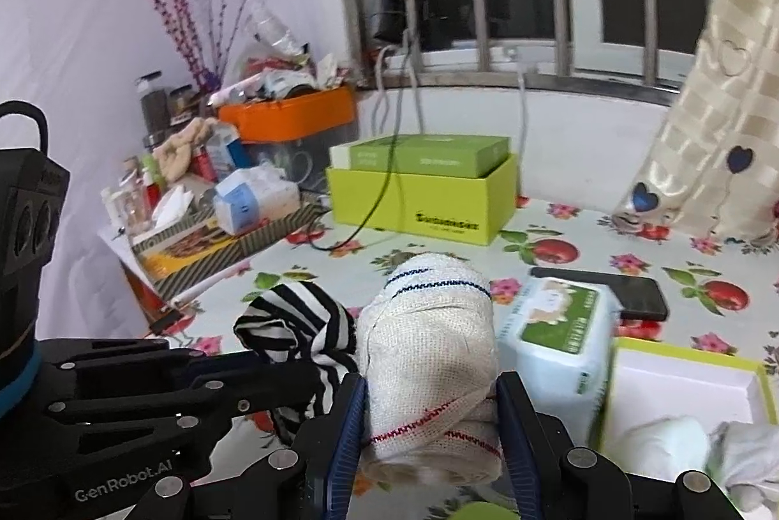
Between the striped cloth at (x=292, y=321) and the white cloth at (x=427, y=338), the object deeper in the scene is the striped cloth.
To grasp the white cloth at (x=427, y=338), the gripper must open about 4.1 cm.
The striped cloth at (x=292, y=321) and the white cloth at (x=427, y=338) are 7.3 cm apart.
